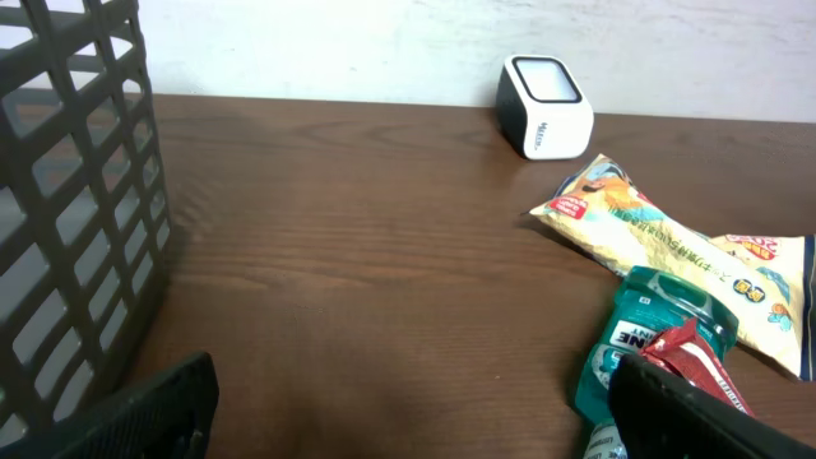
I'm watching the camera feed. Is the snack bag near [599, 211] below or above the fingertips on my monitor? The snack bag near [599, 211] appears above the fingertips in the photo.
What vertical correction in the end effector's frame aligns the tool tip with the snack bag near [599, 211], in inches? It's 2.5 in down.
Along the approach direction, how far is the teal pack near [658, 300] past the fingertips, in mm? About 158 mm, forward only.
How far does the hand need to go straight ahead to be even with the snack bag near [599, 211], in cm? 24.1 cm in the pointing direction.
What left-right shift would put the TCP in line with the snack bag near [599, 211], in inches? 6.1 in right.
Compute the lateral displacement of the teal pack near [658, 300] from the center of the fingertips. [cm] Approximately 16.8 cm right.
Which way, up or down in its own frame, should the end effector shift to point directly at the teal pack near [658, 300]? The gripper should go down.
